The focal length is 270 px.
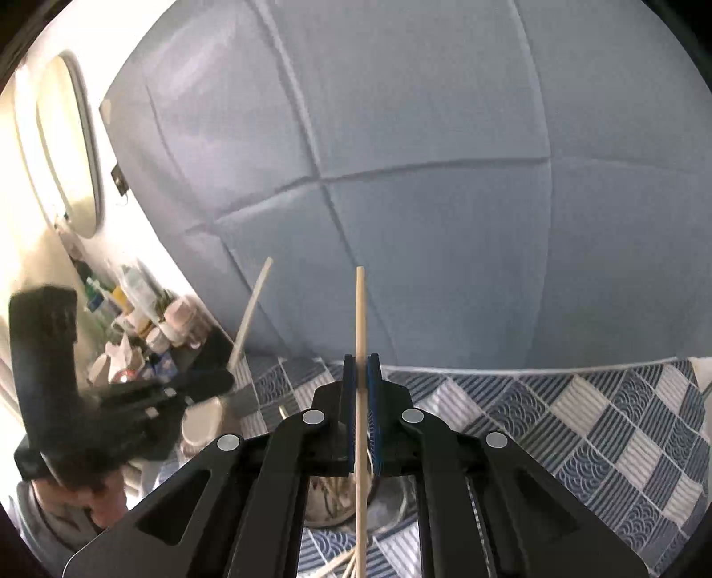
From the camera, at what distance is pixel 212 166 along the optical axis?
269 mm

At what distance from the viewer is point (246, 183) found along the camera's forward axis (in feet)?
0.90

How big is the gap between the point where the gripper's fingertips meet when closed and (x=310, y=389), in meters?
0.36

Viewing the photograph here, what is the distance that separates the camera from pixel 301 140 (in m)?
0.22

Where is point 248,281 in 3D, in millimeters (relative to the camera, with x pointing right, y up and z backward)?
(-165, 22, -402)

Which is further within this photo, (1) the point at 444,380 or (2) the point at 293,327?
(2) the point at 293,327

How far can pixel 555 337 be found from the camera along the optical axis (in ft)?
0.92

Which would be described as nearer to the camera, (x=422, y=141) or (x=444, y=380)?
(x=422, y=141)

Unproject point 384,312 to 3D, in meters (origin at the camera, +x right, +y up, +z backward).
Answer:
(0.037, -0.021, -0.347)

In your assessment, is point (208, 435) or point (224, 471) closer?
point (224, 471)

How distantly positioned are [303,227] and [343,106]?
0.462ft

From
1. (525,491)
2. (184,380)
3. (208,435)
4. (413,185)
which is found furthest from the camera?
(208,435)

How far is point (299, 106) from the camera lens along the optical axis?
0.653ft

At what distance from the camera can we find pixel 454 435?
2.69 inches

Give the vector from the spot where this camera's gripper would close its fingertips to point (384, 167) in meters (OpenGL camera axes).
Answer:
(0.024, 0.148, -0.089)

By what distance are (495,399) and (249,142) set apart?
0.45 metres

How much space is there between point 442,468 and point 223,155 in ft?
1.09

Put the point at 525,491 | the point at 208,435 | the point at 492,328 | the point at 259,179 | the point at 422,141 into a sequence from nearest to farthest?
the point at 525,491, the point at 422,141, the point at 259,179, the point at 492,328, the point at 208,435

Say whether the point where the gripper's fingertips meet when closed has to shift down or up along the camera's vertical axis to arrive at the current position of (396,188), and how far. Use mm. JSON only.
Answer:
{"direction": "up", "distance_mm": 132}

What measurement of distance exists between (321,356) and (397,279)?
25.0 cm

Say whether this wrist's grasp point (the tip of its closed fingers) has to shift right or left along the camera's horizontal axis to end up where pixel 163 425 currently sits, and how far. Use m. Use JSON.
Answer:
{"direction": "left", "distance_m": 0.105}

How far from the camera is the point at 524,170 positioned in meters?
0.17

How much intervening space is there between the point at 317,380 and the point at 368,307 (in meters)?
0.20

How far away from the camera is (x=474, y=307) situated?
292mm

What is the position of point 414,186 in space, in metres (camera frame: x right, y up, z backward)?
(0.052, 0.095, -0.222)

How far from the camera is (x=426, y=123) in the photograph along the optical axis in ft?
0.59

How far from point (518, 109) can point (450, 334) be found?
0.27 meters
